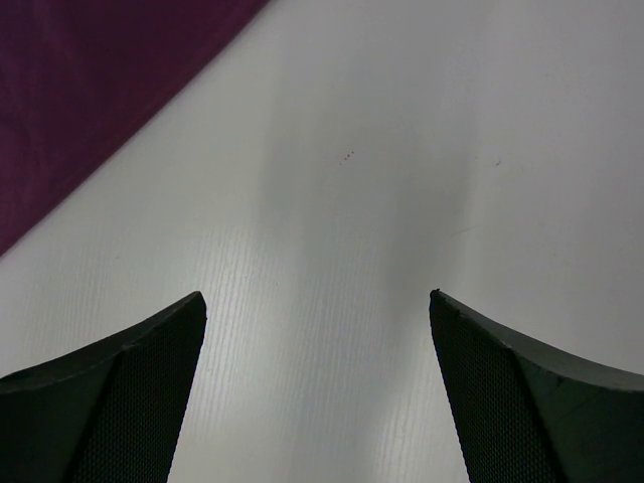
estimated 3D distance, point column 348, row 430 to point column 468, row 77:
26.5 centimetres.
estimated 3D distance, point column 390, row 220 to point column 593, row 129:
14.6 centimetres.
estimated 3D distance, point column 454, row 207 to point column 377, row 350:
11.4 centimetres.
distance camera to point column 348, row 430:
28.3 centimetres.
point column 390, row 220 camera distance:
28.1 centimetres.
